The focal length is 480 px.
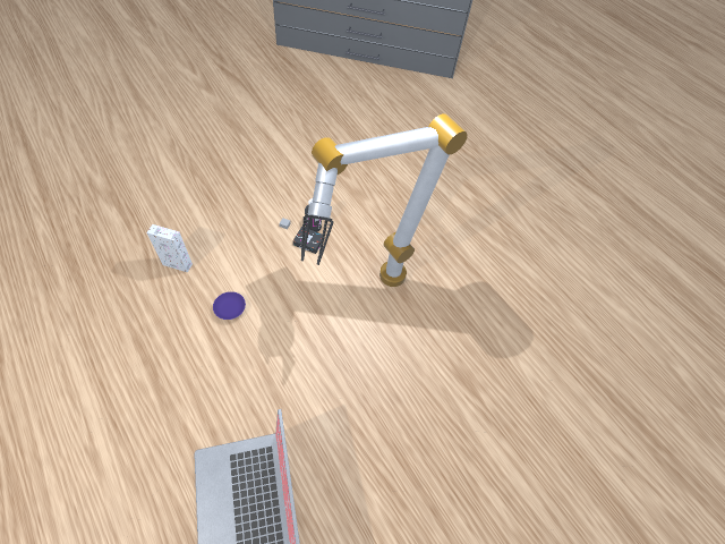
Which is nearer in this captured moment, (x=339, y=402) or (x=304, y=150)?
(x=339, y=402)

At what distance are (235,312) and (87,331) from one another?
43.7 centimetres

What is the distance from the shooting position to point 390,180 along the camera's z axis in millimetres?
1882

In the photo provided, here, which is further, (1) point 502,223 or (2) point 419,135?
(1) point 502,223

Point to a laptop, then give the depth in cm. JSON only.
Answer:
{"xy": [246, 492], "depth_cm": 122.7}

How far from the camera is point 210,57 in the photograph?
223.8 cm

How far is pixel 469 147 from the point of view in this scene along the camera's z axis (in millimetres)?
2018

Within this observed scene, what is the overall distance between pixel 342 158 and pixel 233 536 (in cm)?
97.3

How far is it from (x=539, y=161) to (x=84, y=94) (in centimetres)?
194.6

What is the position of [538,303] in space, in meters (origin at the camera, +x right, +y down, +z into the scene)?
(0.595, 0.105, 1.618)

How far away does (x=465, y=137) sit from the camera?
1.17 m

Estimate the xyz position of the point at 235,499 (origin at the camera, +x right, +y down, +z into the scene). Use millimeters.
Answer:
(-324, 577, 1217)

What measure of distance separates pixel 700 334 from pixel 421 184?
1.11 metres

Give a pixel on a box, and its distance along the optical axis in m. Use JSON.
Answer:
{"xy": [170, 247], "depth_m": 1.483}

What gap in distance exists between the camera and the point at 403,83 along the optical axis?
7.319 feet

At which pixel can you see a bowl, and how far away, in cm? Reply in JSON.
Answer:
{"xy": [229, 305], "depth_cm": 152.8}

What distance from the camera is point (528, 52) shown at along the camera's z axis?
8.010ft

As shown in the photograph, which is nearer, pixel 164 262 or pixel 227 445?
pixel 227 445

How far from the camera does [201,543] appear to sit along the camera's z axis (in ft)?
3.81

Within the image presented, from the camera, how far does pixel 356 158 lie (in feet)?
3.96
